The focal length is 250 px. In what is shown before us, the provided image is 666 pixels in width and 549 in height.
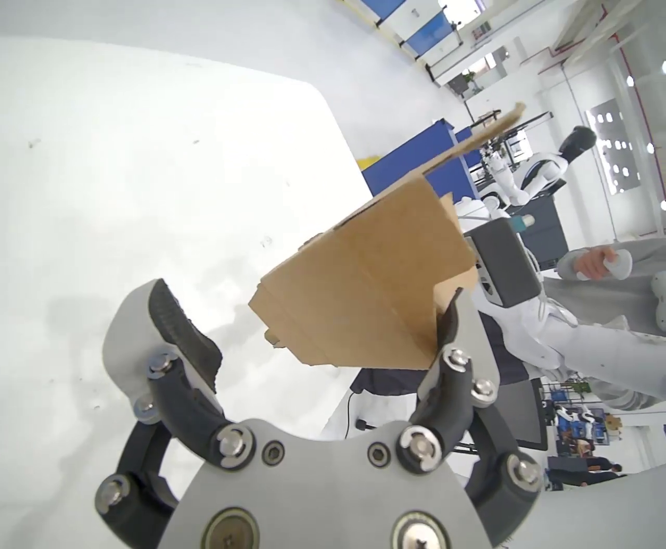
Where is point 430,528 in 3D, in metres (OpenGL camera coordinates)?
(0.022, -0.051, -0.047)

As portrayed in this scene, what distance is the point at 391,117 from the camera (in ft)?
10.362

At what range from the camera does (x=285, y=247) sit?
1.353 ft

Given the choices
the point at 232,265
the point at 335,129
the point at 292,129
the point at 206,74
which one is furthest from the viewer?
the point at 335,129

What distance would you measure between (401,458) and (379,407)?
1.633 metres

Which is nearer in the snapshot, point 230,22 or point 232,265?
point 232,265

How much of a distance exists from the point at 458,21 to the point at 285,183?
6442 mm

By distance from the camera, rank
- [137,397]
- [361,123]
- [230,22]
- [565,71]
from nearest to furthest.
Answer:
[137,397], [230,22], [361,123], [565,71]

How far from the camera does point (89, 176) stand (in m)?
0.237

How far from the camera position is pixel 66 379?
19.2 centimetres

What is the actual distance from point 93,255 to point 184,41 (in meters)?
1.601

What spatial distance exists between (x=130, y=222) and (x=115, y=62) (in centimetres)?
21.6

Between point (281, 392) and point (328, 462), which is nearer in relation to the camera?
point (328, 462)

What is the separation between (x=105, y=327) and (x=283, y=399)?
0.221 m

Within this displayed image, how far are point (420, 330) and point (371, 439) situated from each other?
0.220 ft

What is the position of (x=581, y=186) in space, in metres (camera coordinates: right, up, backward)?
(5.187, 1.871, -4.590)

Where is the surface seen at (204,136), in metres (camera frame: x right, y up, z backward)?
(-0.171, 0.205, -0.348)

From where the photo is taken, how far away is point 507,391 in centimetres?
132.2

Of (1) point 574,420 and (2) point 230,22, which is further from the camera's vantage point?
(1) point 574,420

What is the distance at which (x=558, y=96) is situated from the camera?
4.339 metres

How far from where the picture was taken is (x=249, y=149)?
15.96 inches

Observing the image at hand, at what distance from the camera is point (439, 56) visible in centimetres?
491.4

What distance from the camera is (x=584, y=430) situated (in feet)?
12.902
